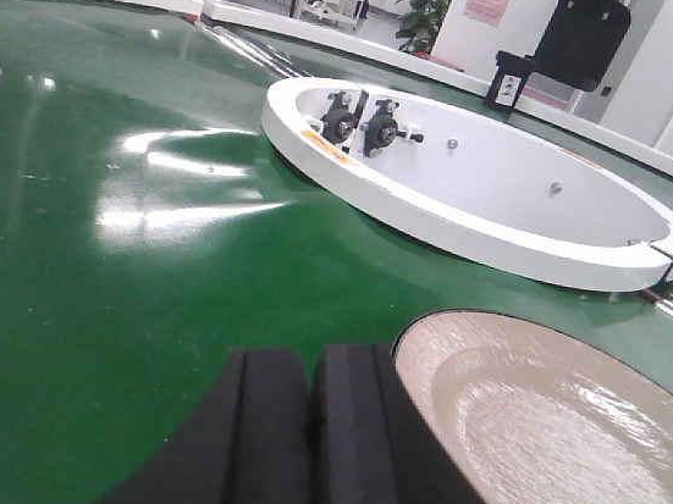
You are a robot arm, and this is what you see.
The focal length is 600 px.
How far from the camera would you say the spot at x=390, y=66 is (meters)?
about 1.558 m
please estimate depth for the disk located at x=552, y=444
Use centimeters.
about 35.5 cm
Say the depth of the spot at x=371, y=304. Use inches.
about 18.2 in
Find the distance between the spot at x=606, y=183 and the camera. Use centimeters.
about 99.8 cm
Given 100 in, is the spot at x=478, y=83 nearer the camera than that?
yes
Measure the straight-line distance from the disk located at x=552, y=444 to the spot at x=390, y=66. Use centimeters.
about 134.1 cm
